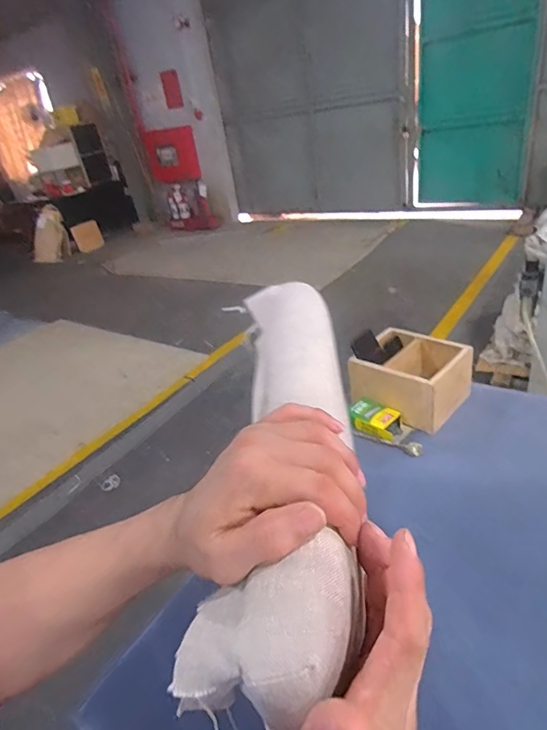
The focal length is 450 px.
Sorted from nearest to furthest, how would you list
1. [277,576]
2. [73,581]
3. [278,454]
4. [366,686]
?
[366,686] < [277,576] < [278,454] < [73,581]

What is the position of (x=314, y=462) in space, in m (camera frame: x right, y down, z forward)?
(0.025, 0.061, 0.278)

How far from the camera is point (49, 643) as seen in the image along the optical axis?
1.062 ft

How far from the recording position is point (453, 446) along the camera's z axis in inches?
36.45

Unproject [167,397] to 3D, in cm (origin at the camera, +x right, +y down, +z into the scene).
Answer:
(-62.5, 19.4, 264.4)

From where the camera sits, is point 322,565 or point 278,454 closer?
point 322,565

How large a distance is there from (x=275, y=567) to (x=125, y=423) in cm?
255.3

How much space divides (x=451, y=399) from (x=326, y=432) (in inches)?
31.71

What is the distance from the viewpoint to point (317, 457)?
0.924ft

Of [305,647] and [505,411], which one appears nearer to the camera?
[305,647]

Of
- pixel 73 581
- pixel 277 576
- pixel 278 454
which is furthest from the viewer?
pixel 73 581

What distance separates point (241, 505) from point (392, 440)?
78.1 cm

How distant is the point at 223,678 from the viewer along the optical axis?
0.23 m

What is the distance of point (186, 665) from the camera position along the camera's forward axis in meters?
0.24

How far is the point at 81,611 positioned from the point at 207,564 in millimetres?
134

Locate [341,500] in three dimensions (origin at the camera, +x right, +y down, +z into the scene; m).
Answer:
(0.041, 0.081, 0.268)

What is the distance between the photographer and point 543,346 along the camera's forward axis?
1446 millimetres

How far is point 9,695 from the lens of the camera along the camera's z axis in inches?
12.80

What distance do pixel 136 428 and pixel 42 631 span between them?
225.0 centimetres

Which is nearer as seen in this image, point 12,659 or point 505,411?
point 12,659

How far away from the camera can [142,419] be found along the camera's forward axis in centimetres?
253.8

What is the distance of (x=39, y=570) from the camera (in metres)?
0.33

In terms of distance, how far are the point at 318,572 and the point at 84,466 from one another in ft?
7.58
